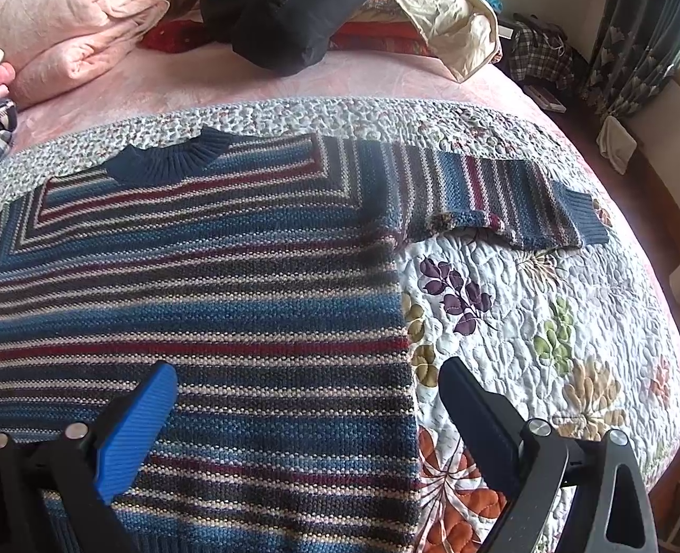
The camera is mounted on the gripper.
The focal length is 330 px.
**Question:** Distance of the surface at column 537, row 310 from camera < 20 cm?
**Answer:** no

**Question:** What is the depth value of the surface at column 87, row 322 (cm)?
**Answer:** Estimated at 25.8 cm.

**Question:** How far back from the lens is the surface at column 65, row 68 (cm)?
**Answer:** Its depth is about 42.8 cm.

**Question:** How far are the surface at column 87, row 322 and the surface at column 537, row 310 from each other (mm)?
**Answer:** roughly 482 mm

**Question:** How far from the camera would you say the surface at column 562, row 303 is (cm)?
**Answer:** 32.5 cm.

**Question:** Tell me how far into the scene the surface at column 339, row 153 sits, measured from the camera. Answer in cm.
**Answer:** About 39.5 cm from the camera.

